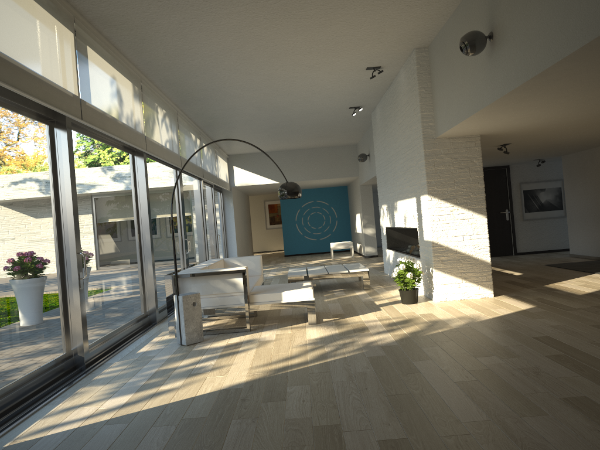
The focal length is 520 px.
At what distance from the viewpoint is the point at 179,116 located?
8.34 meters

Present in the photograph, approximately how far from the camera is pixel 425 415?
275cm

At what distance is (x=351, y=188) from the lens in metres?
16.1

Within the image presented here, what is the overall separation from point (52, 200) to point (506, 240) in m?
9.54

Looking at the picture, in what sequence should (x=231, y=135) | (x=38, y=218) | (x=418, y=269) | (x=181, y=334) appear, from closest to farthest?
(x=38, y=218)
(x=181, y=334)
(x=418, y=269)
(x=231, y=135)

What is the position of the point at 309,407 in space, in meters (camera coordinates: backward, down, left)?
(-3.01, 1.10, -0.06)

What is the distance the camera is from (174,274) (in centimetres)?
546

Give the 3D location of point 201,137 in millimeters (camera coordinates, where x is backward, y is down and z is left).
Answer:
(-10181, -1585, 1935)

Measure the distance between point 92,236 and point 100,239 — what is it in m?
0.20

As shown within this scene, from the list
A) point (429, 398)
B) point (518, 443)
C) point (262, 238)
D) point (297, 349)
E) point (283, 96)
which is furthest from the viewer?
point (262, 238)

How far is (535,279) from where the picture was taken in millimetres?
7366

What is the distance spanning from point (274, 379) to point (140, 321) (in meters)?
2.83

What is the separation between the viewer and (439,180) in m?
6.22

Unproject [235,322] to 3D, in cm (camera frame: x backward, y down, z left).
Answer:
(-594, 119, 73)

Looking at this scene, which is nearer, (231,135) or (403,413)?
(403,413)

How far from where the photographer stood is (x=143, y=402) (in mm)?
3353

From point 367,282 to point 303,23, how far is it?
400 cm

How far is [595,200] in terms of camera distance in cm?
907

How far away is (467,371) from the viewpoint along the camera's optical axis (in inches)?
136

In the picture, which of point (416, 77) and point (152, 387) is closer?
point (152, 387)

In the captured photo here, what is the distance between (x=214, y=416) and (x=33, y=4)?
312cm

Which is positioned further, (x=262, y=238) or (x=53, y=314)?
(x=262, y=238)

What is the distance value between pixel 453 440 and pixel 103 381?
2.67 meters
